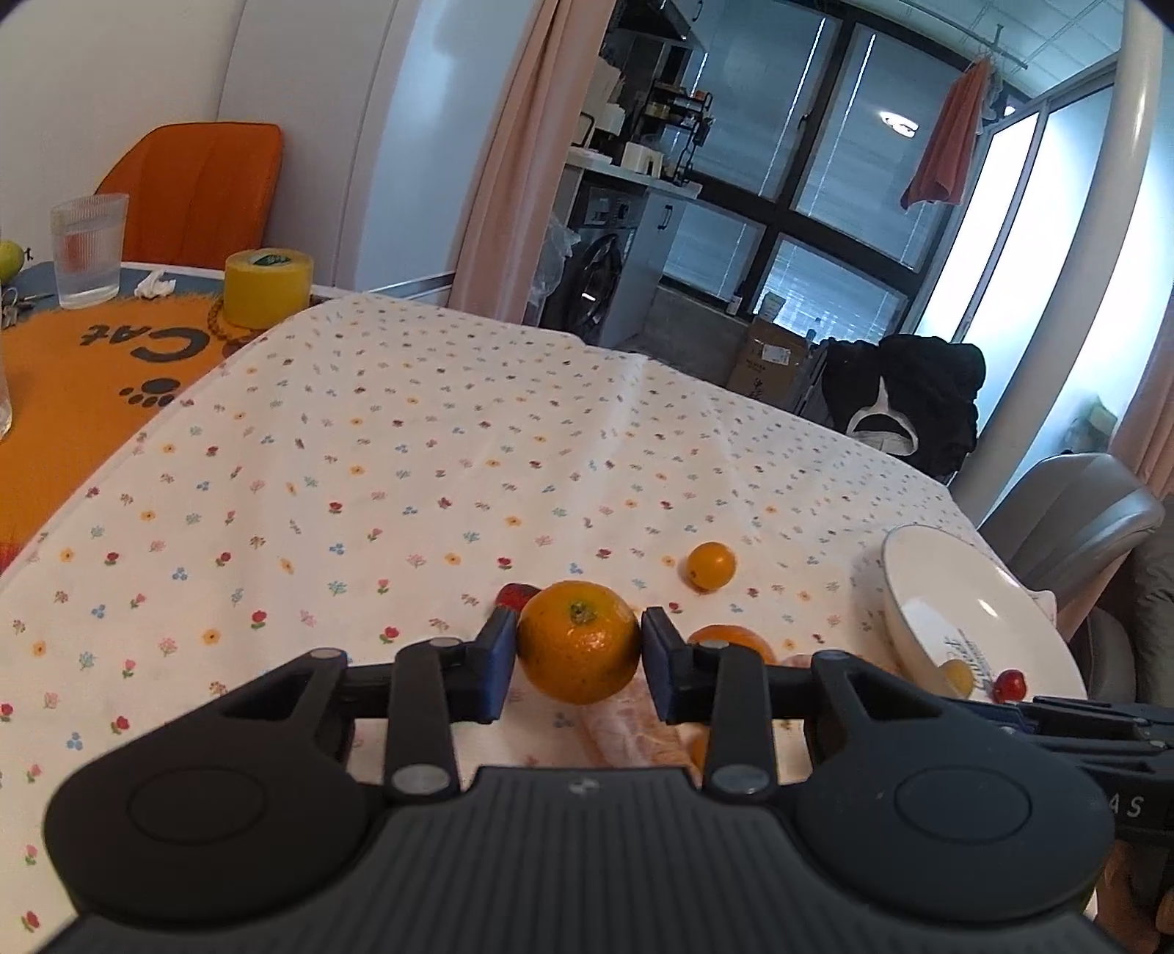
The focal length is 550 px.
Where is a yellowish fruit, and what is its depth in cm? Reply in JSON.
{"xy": [577, 630], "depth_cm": 13.5}
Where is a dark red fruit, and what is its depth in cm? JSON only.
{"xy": [1009, 687], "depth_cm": 25.1}
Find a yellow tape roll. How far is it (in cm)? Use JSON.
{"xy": [266, 282], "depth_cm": 35.8}
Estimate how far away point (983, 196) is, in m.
1.62
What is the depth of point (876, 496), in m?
0.46
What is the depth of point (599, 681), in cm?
13.3
